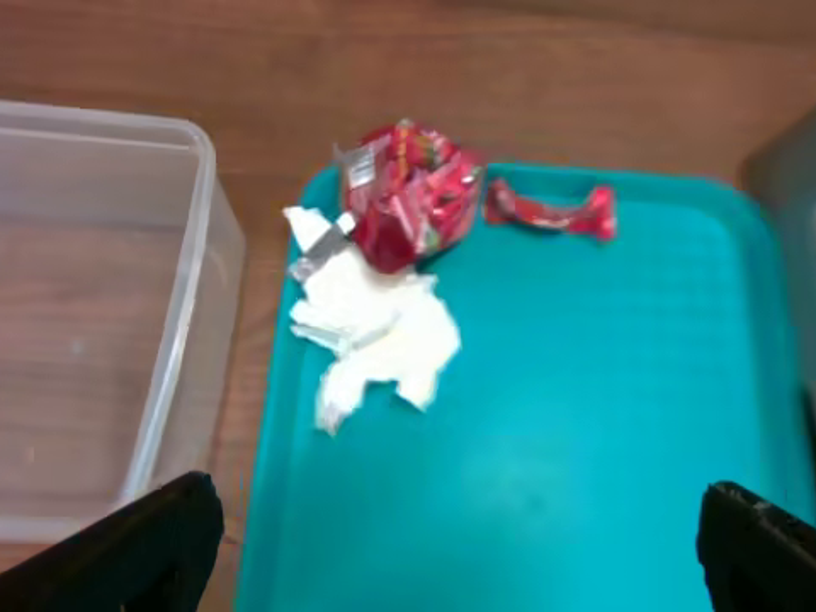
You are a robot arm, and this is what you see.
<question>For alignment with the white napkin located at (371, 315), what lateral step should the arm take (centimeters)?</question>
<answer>It comes to 4.9 centimeters left.</answer>
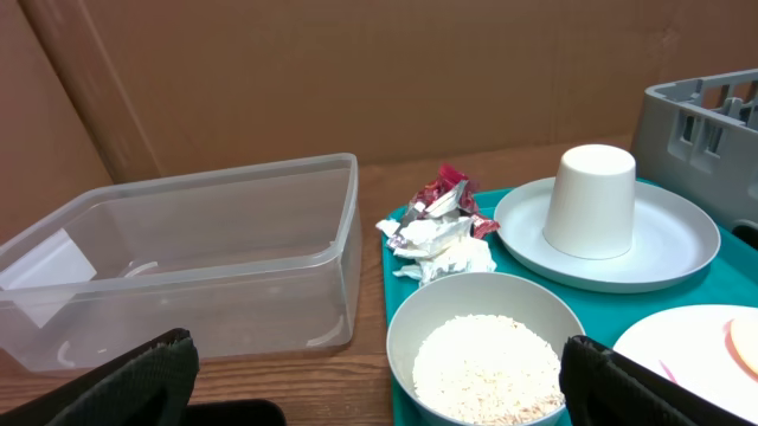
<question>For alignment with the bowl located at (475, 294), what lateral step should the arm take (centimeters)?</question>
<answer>It comes to 7.2 centimeters right.</answer>
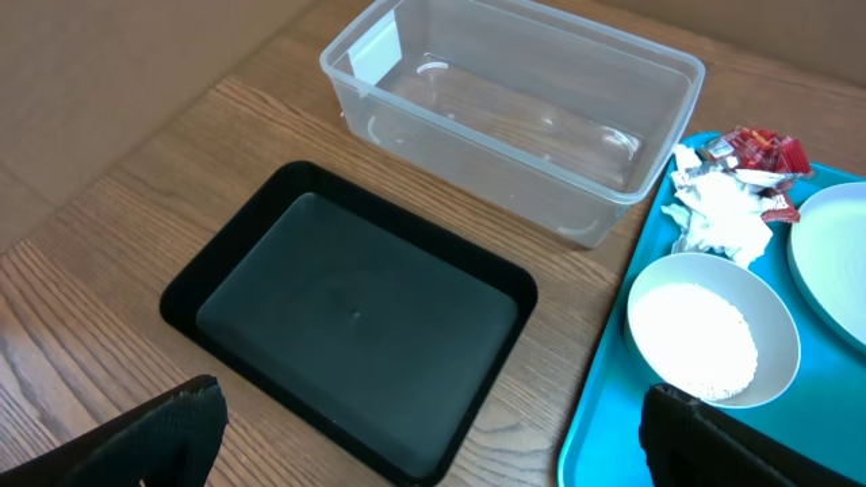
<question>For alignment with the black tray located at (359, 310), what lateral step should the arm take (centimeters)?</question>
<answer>It comes to 6.7 centimeters left.</answer>
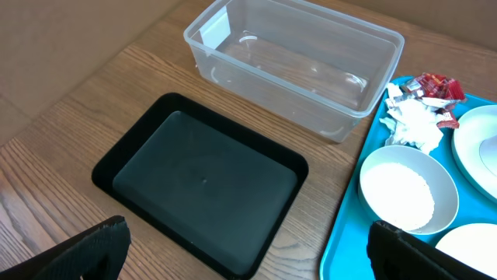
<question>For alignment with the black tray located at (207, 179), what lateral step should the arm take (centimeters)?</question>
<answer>It comes to 6.5 centimeters left.</answer>
